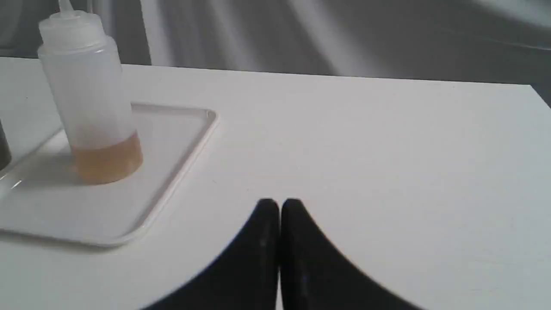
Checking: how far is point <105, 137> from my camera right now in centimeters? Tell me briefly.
About 41.8 centimeters from the camera.
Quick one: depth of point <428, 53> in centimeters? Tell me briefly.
Close to 129.2 centimeters.
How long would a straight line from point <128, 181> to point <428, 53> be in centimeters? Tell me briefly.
Estimated: 114.0 centimeters.
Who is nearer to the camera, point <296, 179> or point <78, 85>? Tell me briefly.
Point <78, 85>, I think.
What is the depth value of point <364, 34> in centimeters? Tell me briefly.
About 131.8 centimeters from the camera.
